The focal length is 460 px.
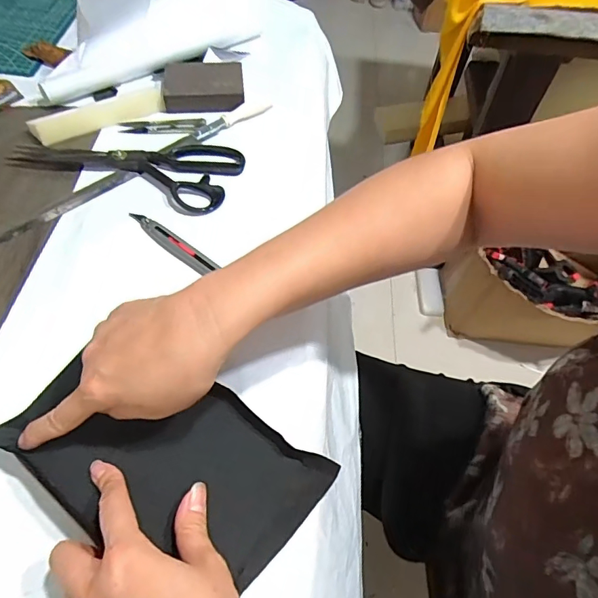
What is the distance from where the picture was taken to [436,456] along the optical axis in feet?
1.54

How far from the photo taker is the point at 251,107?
58.9 centimetres

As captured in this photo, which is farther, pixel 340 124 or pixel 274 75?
pixel 340 124

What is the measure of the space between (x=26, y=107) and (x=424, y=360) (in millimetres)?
1055

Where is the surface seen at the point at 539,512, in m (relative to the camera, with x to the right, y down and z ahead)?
(0.120, 0.107, 0.231)

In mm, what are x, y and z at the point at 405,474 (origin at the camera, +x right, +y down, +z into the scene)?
(105, 173, 458)

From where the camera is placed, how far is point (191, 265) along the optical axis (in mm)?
450

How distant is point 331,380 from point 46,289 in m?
0.28

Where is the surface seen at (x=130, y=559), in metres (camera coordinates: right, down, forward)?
(-0.088, 0.136, 0.242)

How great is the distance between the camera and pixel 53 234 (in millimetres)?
465

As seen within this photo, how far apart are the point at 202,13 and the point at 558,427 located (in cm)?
73.6

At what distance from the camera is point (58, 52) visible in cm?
63.9

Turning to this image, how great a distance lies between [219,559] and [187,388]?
99mm

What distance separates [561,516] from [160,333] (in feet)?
0.77

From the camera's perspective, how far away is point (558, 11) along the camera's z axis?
0.76 m

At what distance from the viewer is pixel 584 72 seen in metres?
0.84

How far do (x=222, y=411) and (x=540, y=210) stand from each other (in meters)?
0.26

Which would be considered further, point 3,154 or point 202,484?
point 3,154

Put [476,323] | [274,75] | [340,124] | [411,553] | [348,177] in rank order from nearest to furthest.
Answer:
[411,553], [274,75], [476,323], [348,177], [340,124]

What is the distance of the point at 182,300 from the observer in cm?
29.1

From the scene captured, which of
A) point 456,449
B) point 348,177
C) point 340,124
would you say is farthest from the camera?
point 340,124

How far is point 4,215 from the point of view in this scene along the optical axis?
1.559 feet

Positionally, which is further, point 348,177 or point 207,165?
point 348,177
